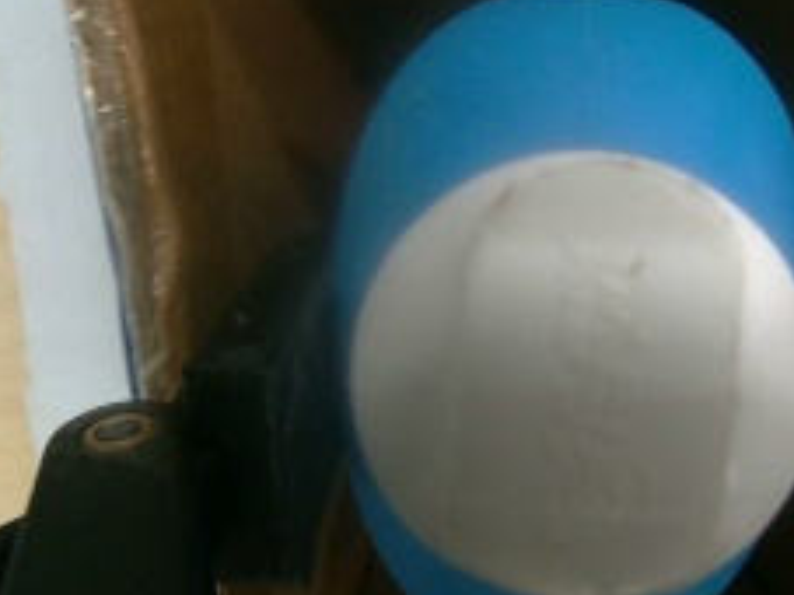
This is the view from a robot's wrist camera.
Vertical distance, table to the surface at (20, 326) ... 0.0cm.
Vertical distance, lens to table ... 25.4cm.
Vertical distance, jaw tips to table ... 14.3cm.
